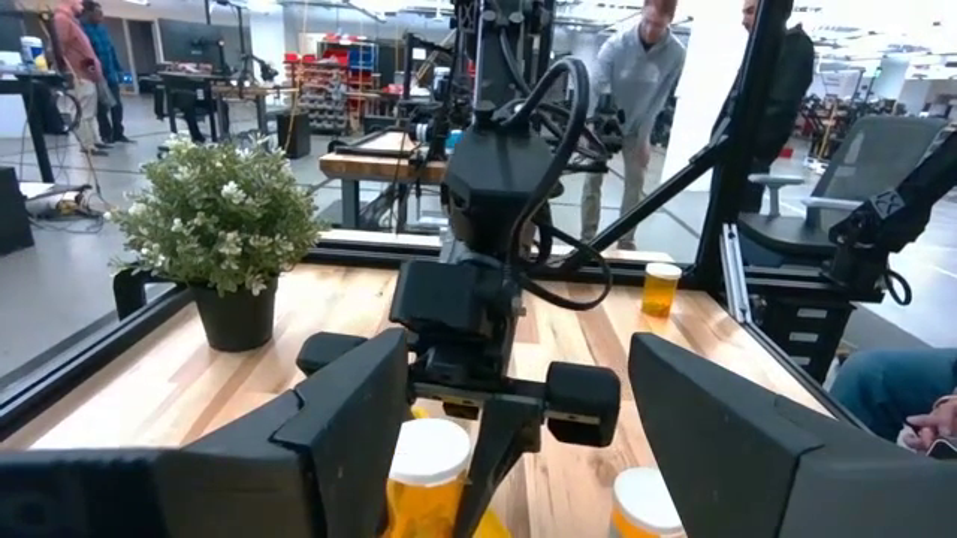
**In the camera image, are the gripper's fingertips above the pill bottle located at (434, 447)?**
Yes.

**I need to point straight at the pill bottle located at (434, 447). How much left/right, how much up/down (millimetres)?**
34 mm left; 108 mm down.

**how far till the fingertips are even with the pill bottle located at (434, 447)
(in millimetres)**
100 mm.

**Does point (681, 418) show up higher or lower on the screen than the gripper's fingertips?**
Lower.

